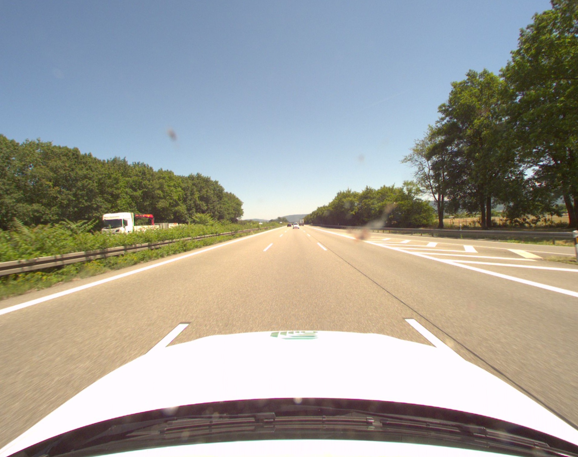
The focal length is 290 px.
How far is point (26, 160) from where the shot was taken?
4727 cm

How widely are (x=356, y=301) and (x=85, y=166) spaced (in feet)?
217

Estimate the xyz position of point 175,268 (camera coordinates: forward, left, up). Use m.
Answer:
(10.29, 3.98, -1.38)

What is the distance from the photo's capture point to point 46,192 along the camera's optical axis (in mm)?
50041

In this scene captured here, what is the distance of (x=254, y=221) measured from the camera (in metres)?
61.4

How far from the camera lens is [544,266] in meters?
9.26

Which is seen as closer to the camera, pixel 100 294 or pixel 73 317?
pixel 73 317

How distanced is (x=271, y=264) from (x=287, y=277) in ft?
9.46

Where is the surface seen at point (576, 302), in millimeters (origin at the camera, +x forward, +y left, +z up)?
(5299, -5212, -1315)

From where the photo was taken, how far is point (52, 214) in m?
50.0

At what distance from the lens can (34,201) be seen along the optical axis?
169 ft

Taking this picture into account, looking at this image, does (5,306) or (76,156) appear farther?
(76,156)

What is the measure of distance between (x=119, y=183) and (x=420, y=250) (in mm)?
60972

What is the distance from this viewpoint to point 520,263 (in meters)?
10.1

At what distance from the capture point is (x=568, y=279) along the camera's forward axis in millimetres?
7255

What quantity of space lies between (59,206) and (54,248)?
194 feet

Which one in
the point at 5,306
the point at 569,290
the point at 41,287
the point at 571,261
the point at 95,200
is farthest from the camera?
the point at 95,200

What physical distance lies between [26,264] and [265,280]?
20.2 ft

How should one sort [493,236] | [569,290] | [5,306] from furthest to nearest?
[493,236] > [569,290] > [5,306]

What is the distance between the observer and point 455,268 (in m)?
9.25

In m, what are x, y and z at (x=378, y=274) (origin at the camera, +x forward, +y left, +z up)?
(8.51, -2.60, -1.30)

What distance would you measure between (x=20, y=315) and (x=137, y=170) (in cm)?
7559
